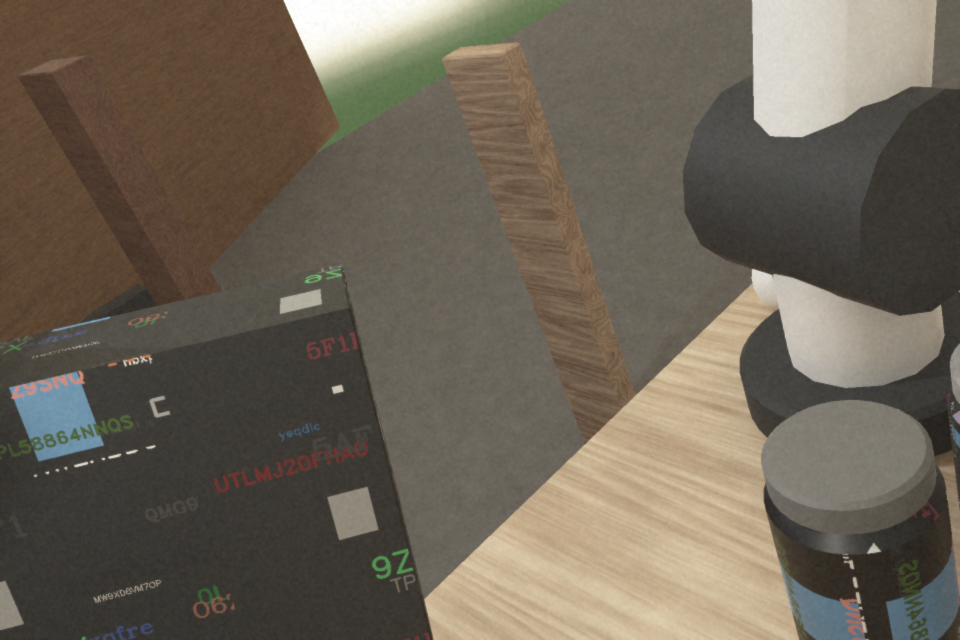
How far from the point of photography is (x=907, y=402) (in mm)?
473

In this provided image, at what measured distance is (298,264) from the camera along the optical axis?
367.3cm

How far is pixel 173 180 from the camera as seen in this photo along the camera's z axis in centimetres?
387.5

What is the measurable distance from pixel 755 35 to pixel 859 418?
211 mm

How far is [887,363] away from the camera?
0.483 meters

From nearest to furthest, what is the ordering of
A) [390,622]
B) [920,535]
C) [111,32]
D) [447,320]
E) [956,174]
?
[920,535], [390,622], [956,174], [447,320], [111,32]

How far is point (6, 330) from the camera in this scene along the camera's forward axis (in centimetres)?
301.2

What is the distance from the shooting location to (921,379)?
1.586 feet

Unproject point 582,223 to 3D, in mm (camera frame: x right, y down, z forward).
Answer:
(347, -327, 3092)

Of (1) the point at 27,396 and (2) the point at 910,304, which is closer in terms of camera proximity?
(1) the point at 27,396

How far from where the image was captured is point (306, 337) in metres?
0.292

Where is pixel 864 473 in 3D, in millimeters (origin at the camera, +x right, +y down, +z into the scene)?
(129, 52, 307)

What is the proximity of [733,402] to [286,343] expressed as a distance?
14.27 inches

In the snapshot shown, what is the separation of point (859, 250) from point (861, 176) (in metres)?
0.033

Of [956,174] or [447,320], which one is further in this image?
[447,320]

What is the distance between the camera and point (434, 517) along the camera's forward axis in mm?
2072

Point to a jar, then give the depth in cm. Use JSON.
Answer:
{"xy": [861, 524], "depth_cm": 30.1}

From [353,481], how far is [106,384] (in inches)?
3.36
